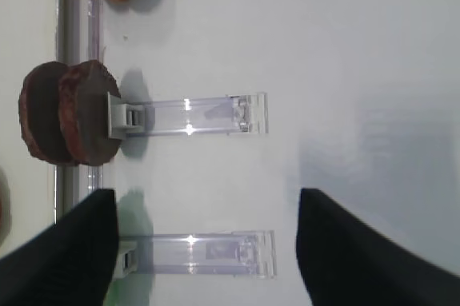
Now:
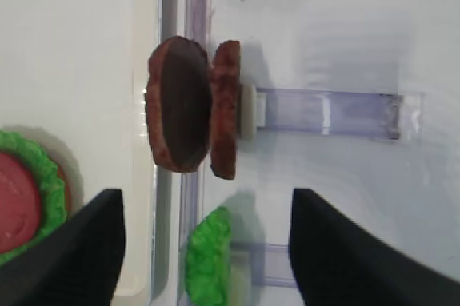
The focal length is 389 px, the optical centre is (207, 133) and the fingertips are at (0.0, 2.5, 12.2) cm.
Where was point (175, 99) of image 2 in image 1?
[44, 105]
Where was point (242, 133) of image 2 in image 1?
[108, 132]
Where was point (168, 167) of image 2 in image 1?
[39, 155]
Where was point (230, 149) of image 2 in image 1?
[75, 134]
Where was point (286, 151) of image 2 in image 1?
[163, 152]
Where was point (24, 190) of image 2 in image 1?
out of view
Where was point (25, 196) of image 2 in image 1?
out of view
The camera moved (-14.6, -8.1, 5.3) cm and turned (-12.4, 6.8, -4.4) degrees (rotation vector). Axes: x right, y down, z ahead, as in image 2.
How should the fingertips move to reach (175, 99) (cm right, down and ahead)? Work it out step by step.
In image 1: (44, 105)
Lens distortion: small
Without the rotation = (44, 105) rotated by (12.4, -6.8, 4.4) degrees = (-16, -3)
Disparity in x = -16 − 175 = -191 px
Pixels from centre = -16 − 207 = -223 px
Depth = (focal length × move right − pixels from centre × move ahead) ÷ disparity = (389 × (-14.6) − (-223) × 5.3) ÷ (-191) = (-5679.4 − (-1181.9)) ÷ (-191) = -4497.5 ÷ (-191) = 23.5 cm
Right of the camera = (x − centre x) × depth ÷ focal length = (175 − 207) × 23.5 ÷ 389 = -1.9 cm
Down from the camera = (y − centre y) × depth ÷ focal length = (99 − 133) × 23.5 ÷ 389 = -2.1 cm
From the fingertips = (right, down, depth) − fingertips = (-1.9, -2.1, 23.5) − (0.0, 2.5, 12.2) = (-1.9, -4.6, 11.3) cm
Would the fingertips close on that exact spot? no
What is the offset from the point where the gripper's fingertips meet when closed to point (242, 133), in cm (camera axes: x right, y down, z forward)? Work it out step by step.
In image 1: (108, 132)
Lens distortion: small
Without the rotation = (108, 132) rotated by (12.4, -6.8, 4.4) degrees = (57, 35)
Disparity in x = 57 − 242 = -185 px
Pixels from centre = 57 − 207 = -150 px
Depth = (focal length × move right − pixels from centre × move ahead) ÷ disparity = (389 × (-14.6) − (-150) × 5.3) ÷ (-185) = (-5679.4 − (-795)) ÷ (-185) = -4884.4 ÷ (-185) = 26.4 cm
Right of the camera = (x − centre x) × depth ÷ focal length = (242 − 207) × 26.4 ÷ 389 = 2.4 cm
Down from the camera = (y − centre y) × depth ÷ focal length = (133 − 133) × 26.4 ÷ 389 = 0.0 cm
From the fingertips = (right, down, depth) − fingertips = (2.4, 0.0, 26.4) − (0.0, 2.5, 12.2) = (2.4, -2.5, 14.2) cm
Would the fingertips close on that exact spot? no
